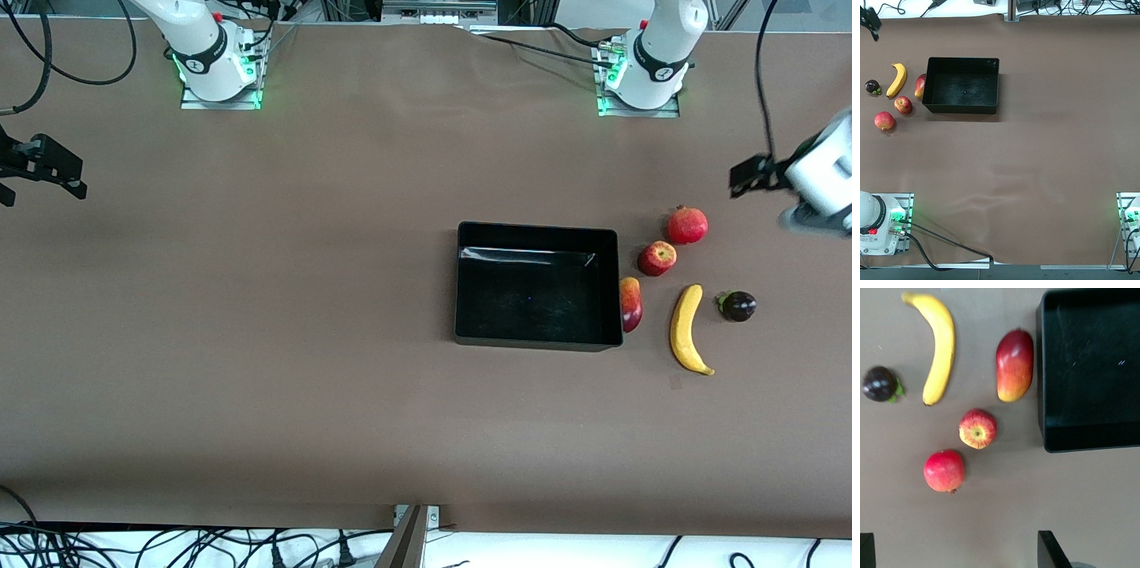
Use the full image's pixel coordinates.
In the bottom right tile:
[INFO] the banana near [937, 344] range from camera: 45.5 cm
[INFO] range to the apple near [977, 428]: 48.0 cm
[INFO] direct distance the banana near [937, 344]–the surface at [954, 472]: 22.9 cm
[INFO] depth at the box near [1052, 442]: 48.4 cm
